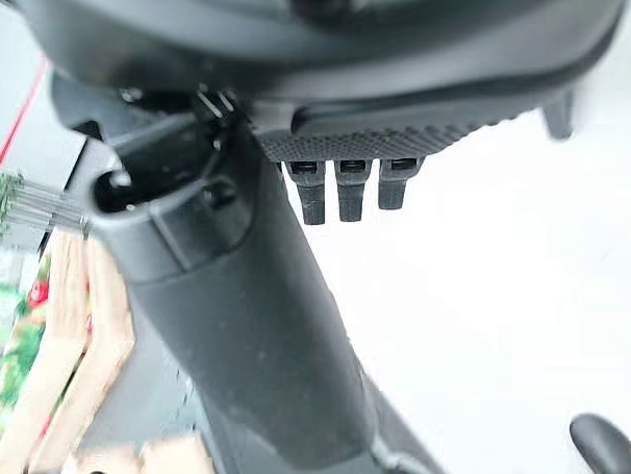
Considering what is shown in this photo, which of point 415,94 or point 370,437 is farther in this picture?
point 370,437

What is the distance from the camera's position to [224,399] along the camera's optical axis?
0.074 m

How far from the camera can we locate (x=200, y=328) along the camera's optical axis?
6.5cm

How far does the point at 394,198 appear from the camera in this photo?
0.152 metres

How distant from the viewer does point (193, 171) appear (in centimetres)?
5.6

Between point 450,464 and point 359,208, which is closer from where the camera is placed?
point 359,208

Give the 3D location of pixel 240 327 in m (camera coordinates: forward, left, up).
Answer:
(0.067, 0.017, -0.020)

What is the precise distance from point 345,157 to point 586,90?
0.726 m

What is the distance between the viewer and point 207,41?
4.4 cm

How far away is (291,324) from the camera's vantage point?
0.238 feet

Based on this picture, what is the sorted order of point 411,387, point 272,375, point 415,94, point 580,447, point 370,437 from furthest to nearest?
1. point 411,387
2. point 580,447
3. point 370,437
4. point 272,375
5. point 415,94

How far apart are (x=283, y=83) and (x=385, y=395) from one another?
0.711 metres

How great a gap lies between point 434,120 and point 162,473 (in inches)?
17.21

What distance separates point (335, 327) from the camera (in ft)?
0.280

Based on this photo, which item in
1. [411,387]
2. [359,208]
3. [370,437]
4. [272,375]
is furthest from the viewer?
[411,387]

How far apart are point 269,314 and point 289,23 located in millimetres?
53

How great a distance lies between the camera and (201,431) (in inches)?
15.42

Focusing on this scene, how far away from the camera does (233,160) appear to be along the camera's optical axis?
58 mm

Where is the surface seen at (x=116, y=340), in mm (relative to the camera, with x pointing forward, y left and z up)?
(635, 414, -213)

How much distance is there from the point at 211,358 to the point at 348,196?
0.101 meters

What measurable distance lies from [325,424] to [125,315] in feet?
2.496

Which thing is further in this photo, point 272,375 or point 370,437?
point 370,437

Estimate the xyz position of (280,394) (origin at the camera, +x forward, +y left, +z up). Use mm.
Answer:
(78, 9, -40)
